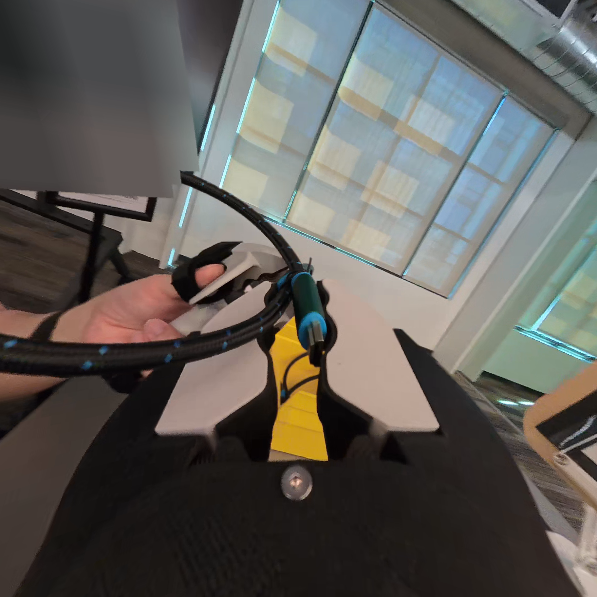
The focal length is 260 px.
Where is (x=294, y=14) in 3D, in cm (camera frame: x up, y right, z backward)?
(242.1, -3.2, -224.8)

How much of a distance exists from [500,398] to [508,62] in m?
3.47

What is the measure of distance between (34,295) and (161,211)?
1.26 metres

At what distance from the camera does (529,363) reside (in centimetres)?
370.3

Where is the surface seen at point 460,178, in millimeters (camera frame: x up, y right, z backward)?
(1302, 1768, -2851)

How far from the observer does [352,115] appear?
100.58 inches

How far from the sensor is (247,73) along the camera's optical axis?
2.31 m

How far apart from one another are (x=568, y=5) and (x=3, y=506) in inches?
122.08

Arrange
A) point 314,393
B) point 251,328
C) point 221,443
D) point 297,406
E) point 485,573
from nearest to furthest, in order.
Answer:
1. point 485,573
2. point 221,443
3. point 251,328
4. point 297,406
5. point 314,393

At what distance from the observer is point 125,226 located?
2.37 meters

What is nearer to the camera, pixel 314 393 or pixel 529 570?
pixel 529 570

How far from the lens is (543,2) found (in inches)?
63.74

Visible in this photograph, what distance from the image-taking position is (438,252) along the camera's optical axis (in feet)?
10.24

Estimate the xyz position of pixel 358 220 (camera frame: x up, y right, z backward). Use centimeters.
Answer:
(86.0, 66.1, -290.9)

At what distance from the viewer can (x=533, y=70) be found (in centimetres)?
246.3

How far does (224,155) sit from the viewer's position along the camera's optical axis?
2519mm

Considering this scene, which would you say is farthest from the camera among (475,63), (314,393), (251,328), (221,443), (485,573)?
(475,63)

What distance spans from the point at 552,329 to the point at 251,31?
16.287ft

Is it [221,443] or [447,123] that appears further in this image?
[447,123]

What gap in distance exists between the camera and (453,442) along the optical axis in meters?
0.06

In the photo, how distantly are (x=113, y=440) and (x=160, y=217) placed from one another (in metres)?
2.78

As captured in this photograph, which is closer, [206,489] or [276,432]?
[206,489]

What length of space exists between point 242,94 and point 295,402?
2.89m
